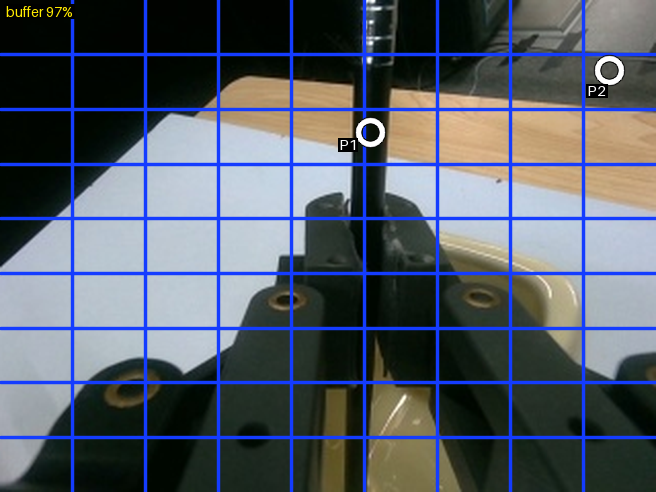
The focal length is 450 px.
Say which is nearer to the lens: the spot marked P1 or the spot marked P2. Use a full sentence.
In the comparison between the spot marked P1 and the spot marked P2, the closer to the camera is the spot marked P1.

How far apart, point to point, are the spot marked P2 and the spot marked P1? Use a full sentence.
The actual distance between the spot marked P2 and the spot marked P1 is close to 1.56 m.

